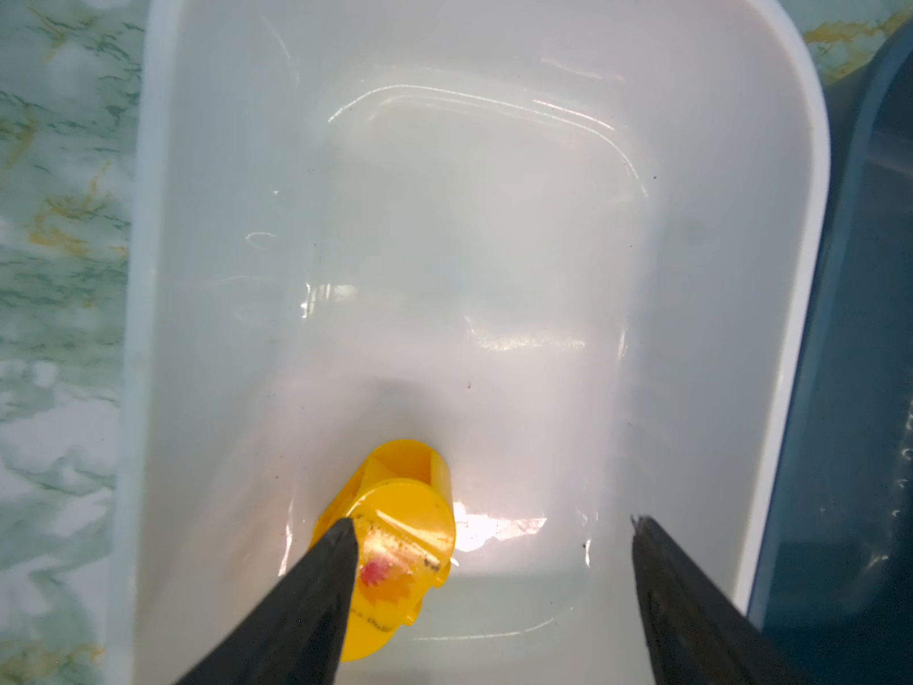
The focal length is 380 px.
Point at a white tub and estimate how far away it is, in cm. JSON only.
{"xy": [478, 217], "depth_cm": 15.0}
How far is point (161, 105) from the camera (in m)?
0.07
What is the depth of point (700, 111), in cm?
12.6
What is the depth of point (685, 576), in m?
0.07
